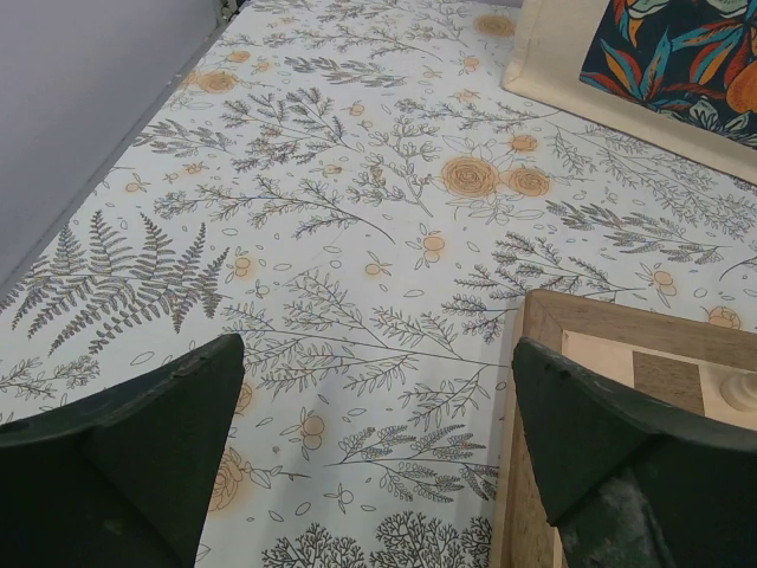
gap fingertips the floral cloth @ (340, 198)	18 centimetres
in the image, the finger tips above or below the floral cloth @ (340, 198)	below
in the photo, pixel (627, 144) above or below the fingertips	above
